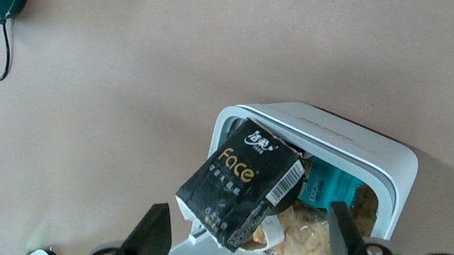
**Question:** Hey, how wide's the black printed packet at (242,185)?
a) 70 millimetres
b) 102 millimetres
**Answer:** a) 70 millimetres

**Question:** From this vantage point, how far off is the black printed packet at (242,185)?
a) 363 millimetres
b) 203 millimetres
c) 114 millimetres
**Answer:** b) 203 millimetres

